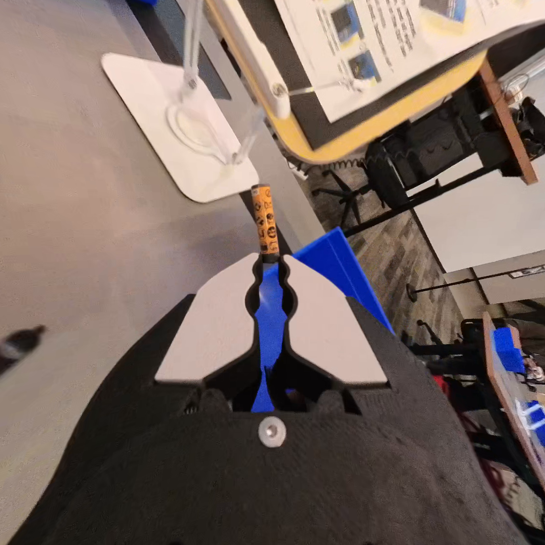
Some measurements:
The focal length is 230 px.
Going by depth from the camera, is point (471, 424) the nearer one relative to point (70, 256)? -> No.
Point (273, 223) — depth? Measure in centimeters. Tell me briefly. -> Roughly 12.9 centimetres.
Tell me the distance between point (118, 494) and point (92, 139). Measure in centimeters. Answer in a sentence. -> The distance is about 34.5 centimetres.
how far apart point (115, 126) and point (70, 256)
Measure in centimeters. Tell me briefly. -> Best guess: 17.9 centimetres.
Is the camera more than 56 centimetres away from point (115, 126)? -> No.
What depth would a depth sensor at the camera report for point (92, 139)? Measure in centimeters. Answer in a sentence. -> That's 26.3 centimetres.
